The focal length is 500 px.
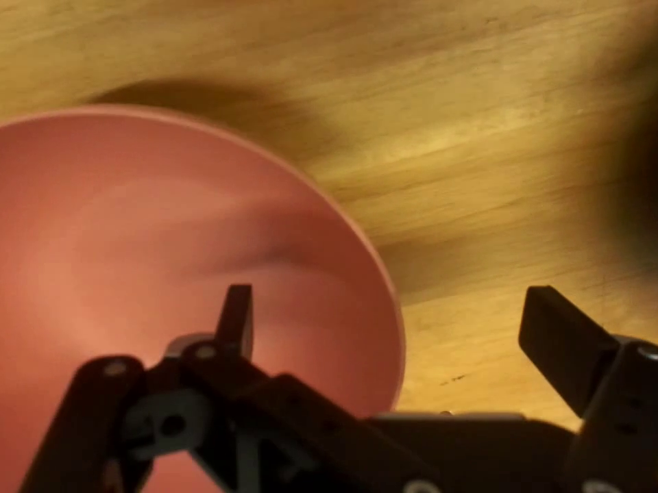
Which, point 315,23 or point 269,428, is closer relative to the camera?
point 269,428

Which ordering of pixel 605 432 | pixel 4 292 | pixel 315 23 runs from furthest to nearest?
pixel 4 292 → pixel 315 23 → pixel 605 432

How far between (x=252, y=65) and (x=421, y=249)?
3.92 inches

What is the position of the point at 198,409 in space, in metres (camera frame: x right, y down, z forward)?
(-0.030, 0.037, 0.112)

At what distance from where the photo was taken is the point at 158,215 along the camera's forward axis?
0.194 m

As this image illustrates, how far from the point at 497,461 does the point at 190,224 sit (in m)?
0.146

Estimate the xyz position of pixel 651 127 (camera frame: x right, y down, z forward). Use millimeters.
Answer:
(121, -45, 200)

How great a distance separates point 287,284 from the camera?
0.692 feet

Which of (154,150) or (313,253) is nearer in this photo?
(154,150)

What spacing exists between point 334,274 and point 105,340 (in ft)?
0.357

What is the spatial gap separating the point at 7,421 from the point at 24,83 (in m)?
0.132

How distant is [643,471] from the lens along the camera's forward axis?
0.249 feet

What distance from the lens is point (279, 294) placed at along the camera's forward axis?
213mm

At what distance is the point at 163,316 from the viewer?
0.217 meters

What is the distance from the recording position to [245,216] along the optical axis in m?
0.197

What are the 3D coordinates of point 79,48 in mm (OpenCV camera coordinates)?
(-84, -67, 164)

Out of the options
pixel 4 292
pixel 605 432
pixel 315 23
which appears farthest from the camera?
pixel 4 292

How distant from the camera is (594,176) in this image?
207 mm

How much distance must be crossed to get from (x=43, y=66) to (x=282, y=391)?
0.144 m

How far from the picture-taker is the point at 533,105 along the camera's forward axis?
0.626 feet

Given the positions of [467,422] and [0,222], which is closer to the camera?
[467,422]

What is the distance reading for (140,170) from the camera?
0.591 ft

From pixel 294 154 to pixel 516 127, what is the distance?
83mm
